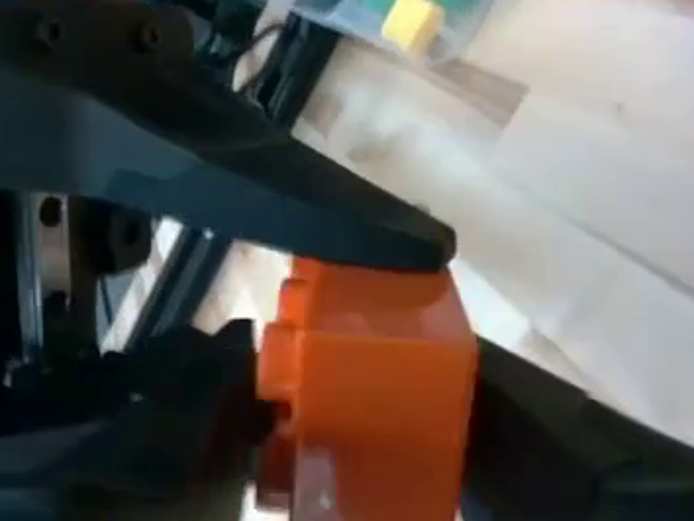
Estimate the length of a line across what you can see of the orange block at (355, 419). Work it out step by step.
Actual size ≈ 2.4 cm
Opposite edges: (282, 413), (467, 430)
Size in the image = √((467 - 282)² + (430 - 413)²) = 186 px
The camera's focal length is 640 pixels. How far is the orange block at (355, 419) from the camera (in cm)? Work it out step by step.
Distance from the camera = focal length × actual size / size in the image = 640 × 2.4 / 186 = 8.3 cm
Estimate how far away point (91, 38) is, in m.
0.110
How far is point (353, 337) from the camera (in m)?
0.078
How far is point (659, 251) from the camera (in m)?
0.228
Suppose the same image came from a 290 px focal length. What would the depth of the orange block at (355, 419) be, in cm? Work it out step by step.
Distance from the camera = focal length × actual size / size in the image = 290 × 2.4 / 186 = 3.7 cm
